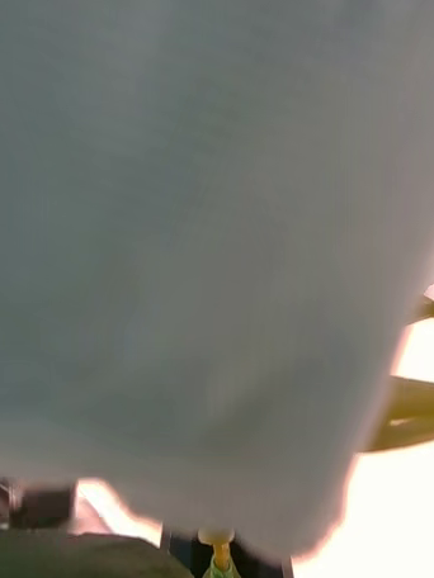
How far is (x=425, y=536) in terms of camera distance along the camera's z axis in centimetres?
36.5

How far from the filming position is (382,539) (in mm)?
382

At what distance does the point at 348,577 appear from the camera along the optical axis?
381 mm

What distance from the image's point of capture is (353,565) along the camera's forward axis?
0.38 metres
